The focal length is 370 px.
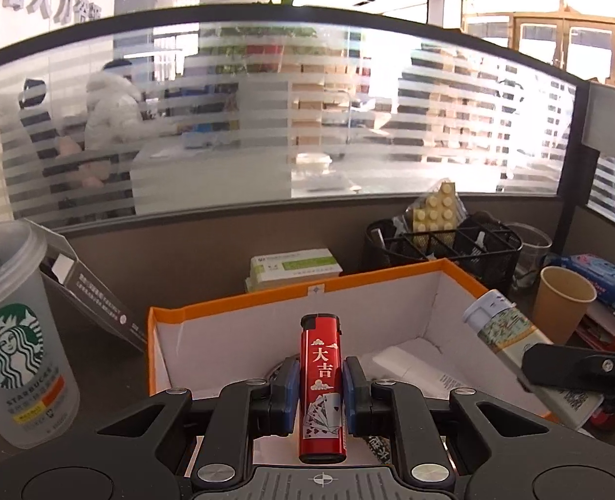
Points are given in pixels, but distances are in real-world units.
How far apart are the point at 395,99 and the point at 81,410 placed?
47.6 centimetres

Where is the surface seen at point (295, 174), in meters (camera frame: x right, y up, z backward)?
(-0.014, 0.084, -0.401)

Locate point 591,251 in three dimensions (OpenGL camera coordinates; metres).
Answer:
(0.492, 0.007, -0.495)

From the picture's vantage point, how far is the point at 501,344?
0.474 ft

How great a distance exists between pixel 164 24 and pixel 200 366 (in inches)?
12.90

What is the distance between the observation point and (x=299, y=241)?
16.85 inches

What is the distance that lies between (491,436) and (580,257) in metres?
0.55

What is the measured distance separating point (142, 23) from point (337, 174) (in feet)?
0.90

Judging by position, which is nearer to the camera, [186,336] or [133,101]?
[186,336]

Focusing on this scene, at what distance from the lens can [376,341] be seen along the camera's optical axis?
0.36m

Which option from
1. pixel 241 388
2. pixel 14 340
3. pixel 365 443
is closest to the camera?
pixel 241 388

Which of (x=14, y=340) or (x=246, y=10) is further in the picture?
(x=246, y=10)

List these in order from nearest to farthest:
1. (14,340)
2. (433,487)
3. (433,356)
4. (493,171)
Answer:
1. (433,487)
2. (14,340)
3. (433,356)
4. (493,171)

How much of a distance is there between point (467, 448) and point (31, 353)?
0.986ft

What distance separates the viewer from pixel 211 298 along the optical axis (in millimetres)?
426

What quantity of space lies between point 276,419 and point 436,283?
304 mm

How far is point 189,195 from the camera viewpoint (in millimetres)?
377

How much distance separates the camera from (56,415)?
9.85 inches

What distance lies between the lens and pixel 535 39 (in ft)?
10.81

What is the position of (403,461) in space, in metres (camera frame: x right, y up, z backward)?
(0.018, -0.040, -0.060)

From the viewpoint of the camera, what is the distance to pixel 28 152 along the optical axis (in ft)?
0.97

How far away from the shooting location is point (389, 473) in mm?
57

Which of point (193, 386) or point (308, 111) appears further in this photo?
point (308, 111)
